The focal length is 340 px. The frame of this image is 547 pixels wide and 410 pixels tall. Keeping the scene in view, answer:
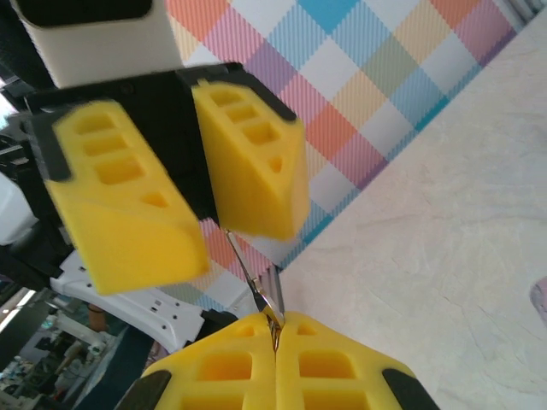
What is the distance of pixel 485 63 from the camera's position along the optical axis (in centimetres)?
68.5

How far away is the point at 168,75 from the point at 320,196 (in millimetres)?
645

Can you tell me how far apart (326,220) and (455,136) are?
1.059ft

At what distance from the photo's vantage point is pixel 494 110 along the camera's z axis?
51.2 cm

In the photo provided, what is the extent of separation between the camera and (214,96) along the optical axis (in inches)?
4.55

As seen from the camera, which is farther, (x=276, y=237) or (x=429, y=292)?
(x=429, y=292)

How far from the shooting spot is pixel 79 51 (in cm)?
12.1

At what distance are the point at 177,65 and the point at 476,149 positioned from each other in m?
0.489

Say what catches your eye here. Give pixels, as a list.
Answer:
- key (252,277)

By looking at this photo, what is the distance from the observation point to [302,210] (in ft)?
0.318

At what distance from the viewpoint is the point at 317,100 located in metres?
0.685

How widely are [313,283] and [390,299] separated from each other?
192 mm

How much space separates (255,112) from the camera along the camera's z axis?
110 mm

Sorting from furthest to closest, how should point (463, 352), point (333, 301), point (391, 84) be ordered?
point (391, 84) > point (333, 301) > point (463, 352)

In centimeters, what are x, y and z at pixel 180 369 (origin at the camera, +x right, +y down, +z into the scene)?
(-1.7, 3.1, 6.4)

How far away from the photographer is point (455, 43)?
0.668 m

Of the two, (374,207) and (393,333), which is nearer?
(393,333)

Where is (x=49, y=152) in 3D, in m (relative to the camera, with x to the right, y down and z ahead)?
(-0.056, -0.014, 0.085)
